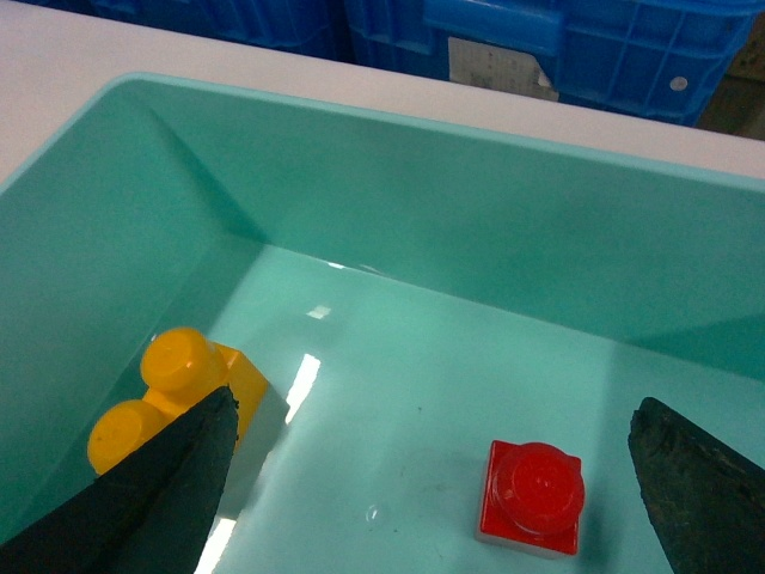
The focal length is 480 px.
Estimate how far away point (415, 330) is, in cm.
23.9
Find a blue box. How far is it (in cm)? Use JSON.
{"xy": [395, 179], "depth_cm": 19.3}
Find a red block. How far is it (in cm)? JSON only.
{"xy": [534, 495], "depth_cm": 14.5}
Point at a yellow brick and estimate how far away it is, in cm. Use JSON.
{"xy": [181, 388], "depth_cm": 18.0}
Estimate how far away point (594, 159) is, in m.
0.152
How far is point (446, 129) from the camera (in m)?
0.166
